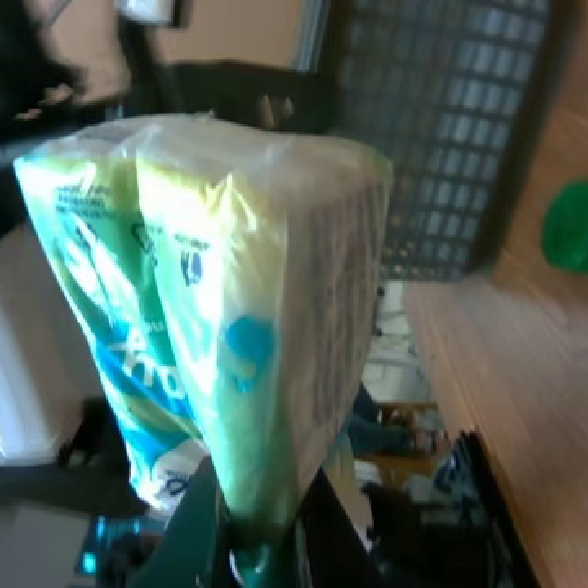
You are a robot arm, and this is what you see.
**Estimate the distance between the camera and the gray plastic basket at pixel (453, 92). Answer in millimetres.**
556 mm

